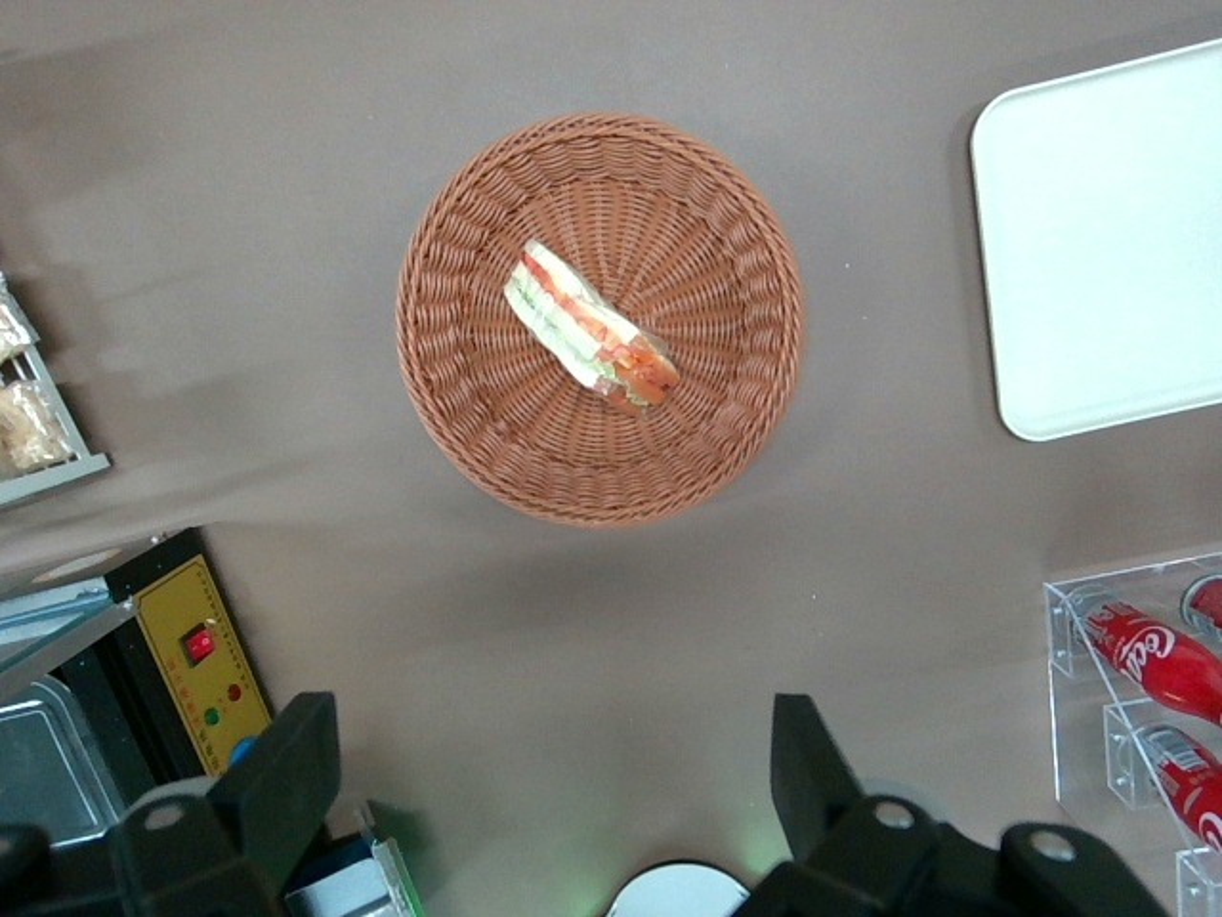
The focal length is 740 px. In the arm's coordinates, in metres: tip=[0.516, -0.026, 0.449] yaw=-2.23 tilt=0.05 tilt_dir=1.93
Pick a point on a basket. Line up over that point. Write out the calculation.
Basket: at (461, 409)
Where the gripper would land: (612, 419)
Gap right in the image ≈ -0.116 m
Gap up in the image ≈ 0.011 m
Image right, in the arm's axes = (cos(yaw), sin(yaw)) = (cos(-2.23), sin(-2.23)) = (-0.612, -0.790)
Image up, in the arm's axes = (-sin(yaw), cos(yaw)) = (0.790, -0.612)
Move = gap right × image right + gap up × image up = -0.116 × (-0.612, -0.790) + 0.011 × (0.790, -0.612) = (0.080, 0.085) m
New position = tip + move = (0.516, -0.026) + (0.080, 0.085) = (0.596, 0.059) m
Length of the move = √(0.080² + 0.085²) = 0.117 m
Lined up before moving (within 0.02 m)? 0.117 ≥ 0.02, so no
